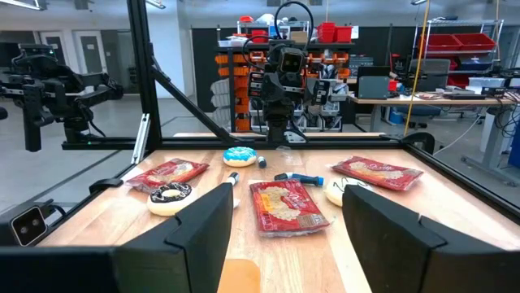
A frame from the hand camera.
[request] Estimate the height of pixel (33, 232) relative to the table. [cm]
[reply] It's 1.9 centimetres up.
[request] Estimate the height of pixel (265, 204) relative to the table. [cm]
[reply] It's 1.8 centimetres up.
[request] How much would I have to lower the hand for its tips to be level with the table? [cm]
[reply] I'd estimate 19.9 centimetres.
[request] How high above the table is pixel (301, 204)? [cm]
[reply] It's 1.5 centimetres up.
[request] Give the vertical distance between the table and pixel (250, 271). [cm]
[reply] It's 6.9 centimetres up.
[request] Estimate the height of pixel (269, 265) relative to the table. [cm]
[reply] Its height is 0.0 centimetres.
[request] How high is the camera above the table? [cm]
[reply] It's 25.4 centimetres up.
